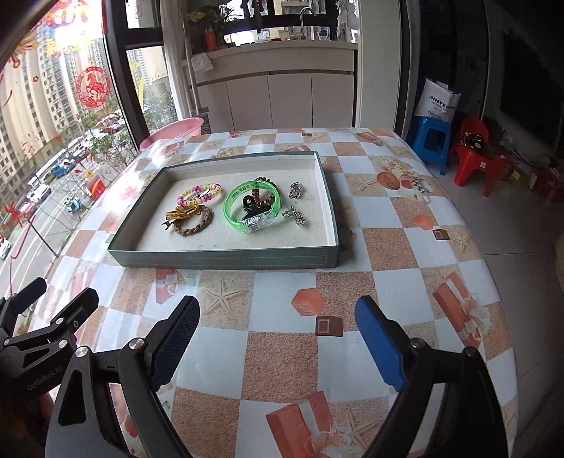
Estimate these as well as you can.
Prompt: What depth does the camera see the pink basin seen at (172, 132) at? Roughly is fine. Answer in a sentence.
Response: The pink basin seen at (172, 132) sits about 44 inches away.

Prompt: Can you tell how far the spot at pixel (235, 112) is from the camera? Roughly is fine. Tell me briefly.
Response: Around 53 inches.

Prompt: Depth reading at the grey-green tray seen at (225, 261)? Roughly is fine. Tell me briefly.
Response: 9 inches from the camera.

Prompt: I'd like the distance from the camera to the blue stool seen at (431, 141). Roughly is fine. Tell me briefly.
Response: 48 inches from the camera.

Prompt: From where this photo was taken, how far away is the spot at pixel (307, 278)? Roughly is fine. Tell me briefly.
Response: Roughly 9 inches from the viewpoint.

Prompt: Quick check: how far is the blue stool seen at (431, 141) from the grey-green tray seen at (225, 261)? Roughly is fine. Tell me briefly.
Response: About 70 inches, straight-line.

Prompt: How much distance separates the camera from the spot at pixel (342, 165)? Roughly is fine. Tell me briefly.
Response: Maybe 15 inches.

